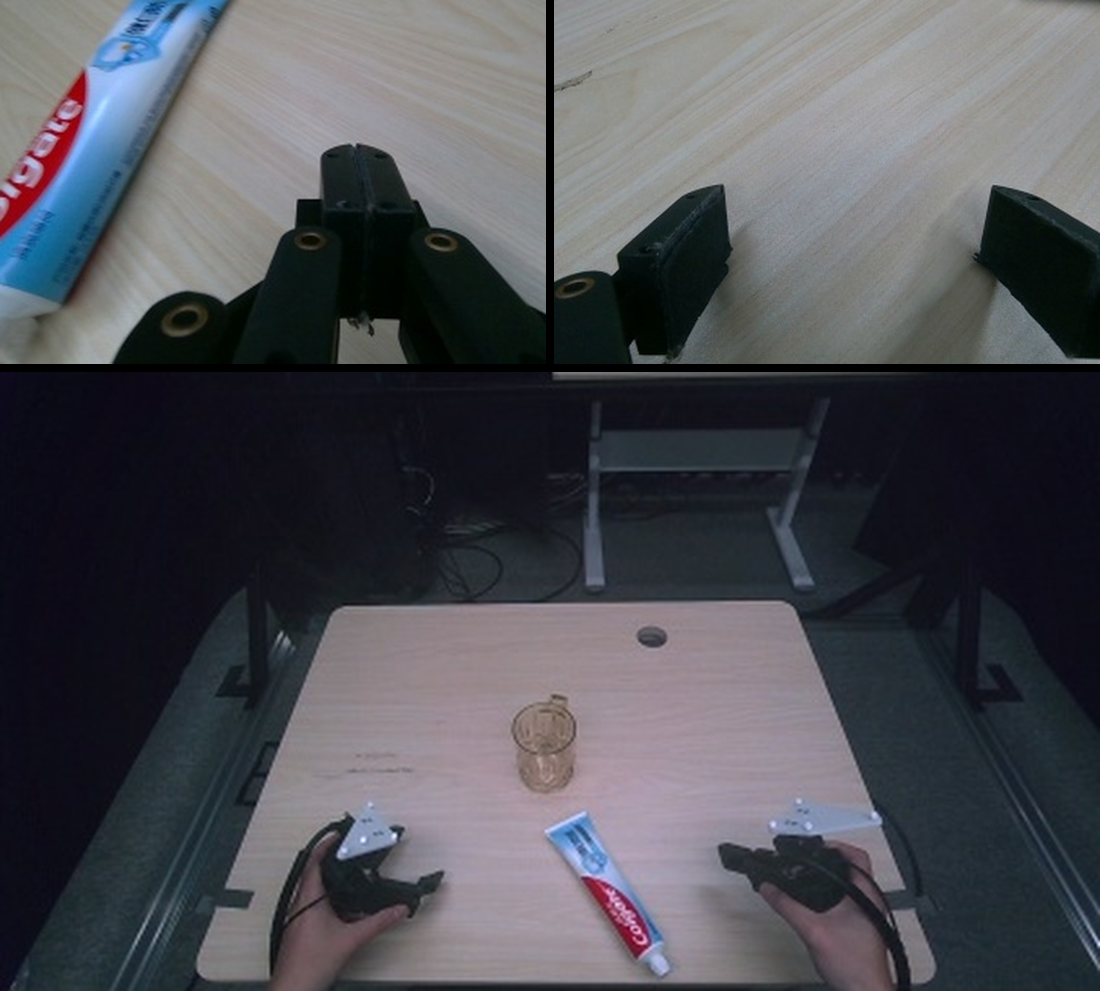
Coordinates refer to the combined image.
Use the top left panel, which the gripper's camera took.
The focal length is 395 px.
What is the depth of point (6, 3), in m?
0.28
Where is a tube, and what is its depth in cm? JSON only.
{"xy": [85, 155], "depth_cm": 15.6}
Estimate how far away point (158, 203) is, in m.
0.17
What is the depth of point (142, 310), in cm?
14.7
